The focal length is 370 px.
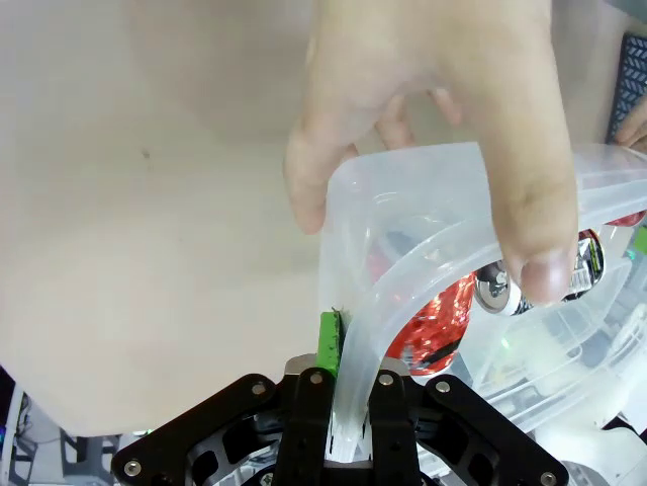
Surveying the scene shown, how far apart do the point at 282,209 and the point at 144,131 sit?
5.83 inches

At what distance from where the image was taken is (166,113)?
10.42 inches

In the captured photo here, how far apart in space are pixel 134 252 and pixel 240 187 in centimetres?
12.4

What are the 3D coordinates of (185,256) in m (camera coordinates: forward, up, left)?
(0.346, -0.008, 0.137)

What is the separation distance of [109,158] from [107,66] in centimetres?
7.9

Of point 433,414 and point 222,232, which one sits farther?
point 222,232

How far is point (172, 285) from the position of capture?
1.186 feet

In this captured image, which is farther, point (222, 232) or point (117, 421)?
point (117, 421)

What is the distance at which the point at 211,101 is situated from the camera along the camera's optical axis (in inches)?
10.67

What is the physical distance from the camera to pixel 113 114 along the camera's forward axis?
0.250 metres

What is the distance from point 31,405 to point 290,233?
2104 mm

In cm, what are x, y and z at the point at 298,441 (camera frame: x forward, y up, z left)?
(8.3, -4.9, 0.6)

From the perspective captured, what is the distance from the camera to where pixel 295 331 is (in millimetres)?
453

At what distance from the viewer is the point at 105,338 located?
0.375 m

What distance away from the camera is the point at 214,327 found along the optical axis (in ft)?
1.352

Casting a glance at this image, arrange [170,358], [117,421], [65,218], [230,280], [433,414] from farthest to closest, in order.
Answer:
[117,421], [170,358], [230,280], [65,218], [433,414]

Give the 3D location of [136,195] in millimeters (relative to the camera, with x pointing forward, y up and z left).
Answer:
(296, 47, 166)

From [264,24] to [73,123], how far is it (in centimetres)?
17.5

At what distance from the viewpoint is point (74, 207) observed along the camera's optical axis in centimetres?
28.0

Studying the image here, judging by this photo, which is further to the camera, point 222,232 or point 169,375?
point 169,375

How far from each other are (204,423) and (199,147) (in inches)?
9.91

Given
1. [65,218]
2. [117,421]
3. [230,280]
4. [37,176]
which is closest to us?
[37,176]

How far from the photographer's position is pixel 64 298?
328 mm
